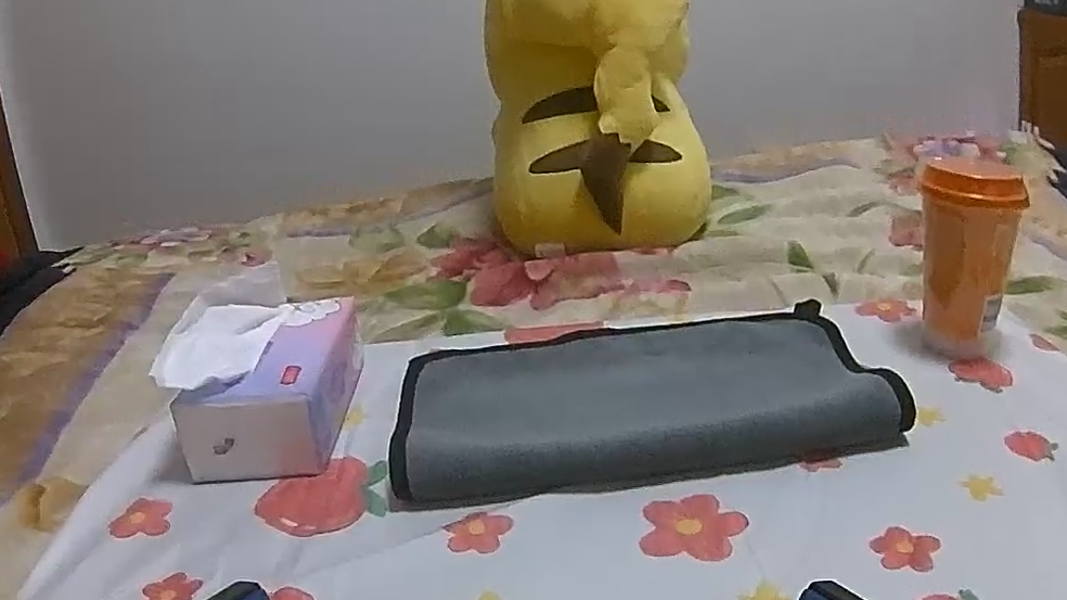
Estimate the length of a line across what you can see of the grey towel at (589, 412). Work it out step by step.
Actual size ~ 30.3 cm
Opposite edges: (389, 439), (895, 372)
Size in pixels = sqrt((895 - 389)**2 + (439 - 372)**2) = 510 px
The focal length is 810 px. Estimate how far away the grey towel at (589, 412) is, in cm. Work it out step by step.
Distance = focal length * actual size / size in pixels = 810 * 30.3 / 510 = 48.1 cm
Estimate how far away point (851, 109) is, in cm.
177.9
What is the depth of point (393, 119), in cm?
173.0
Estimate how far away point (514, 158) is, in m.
0.823
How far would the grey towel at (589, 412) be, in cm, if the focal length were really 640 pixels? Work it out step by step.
Distance = focal length * actual size / size in pixels = 640 * 30.3 / 510 = 38.0 cm
